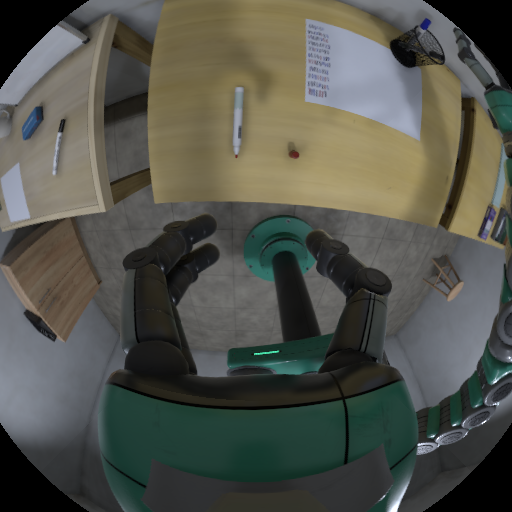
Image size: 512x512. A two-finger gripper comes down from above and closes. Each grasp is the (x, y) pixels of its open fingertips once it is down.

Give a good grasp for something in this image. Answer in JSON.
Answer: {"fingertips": [[228, 122], [249, 122]]}

